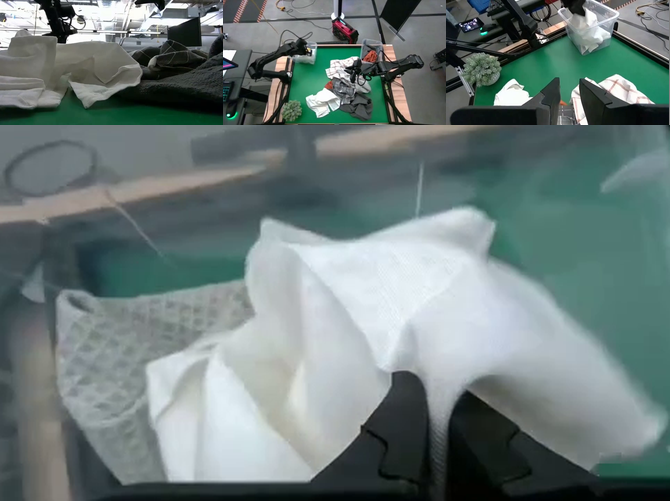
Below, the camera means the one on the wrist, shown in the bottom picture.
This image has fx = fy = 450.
Can you see whether point (265, 471) or point (280, 195) is farther from the camera?
A) point (265, 471)
B) point (280, 195)
Answer: B)
what depth is point (172, 331) at
A) 0.26 m
B) 0.19 m
Answer: A)
Point (574, 237) and point (178, 308): distance?
A) 0.07 m
B) 0.25 m
C) 0.13 m
Answer: B)
How far back from the lens is point (574, 237)?
A) 0.28 m
B) 0.13 m
C) 0.19 m
Answer: A)
How far into the scene is point (178, 308), counting from the camera?
A) 0.07 m
B) 0.11 m
C) 0.27 m
D) 0.17 m
Answer: C)
